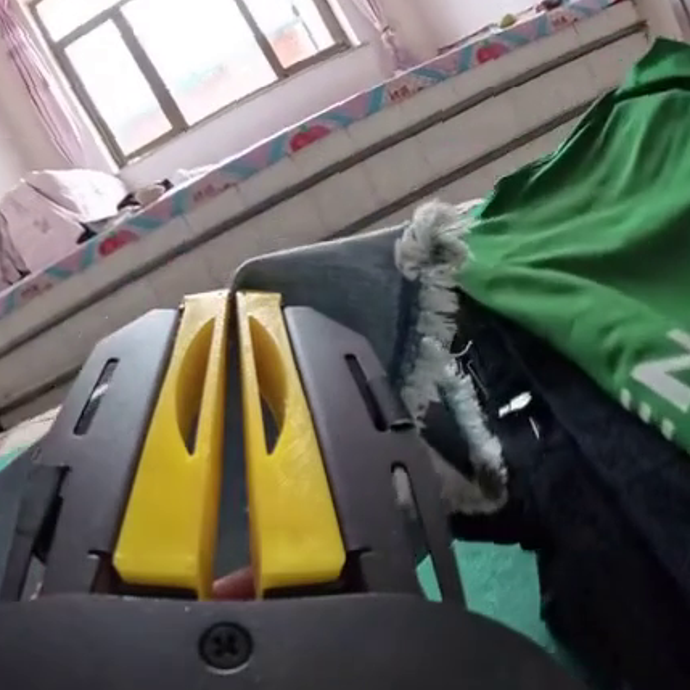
- depth at the spot at pixel <195, 74>: 3.15 meters.
- camera proximity the spot at pixel <639, 309> vs the spot at pixel <502, 113>: The spot at pixel <639, 309>.
- camera-to-spot at pixel <198, 100> distance: 3.24 meters.
- the spot at pixel <332, 95> depth value: 3.31 meters.
- lens-to-spot at pixel <285, 97> distance: 3.25 meters.
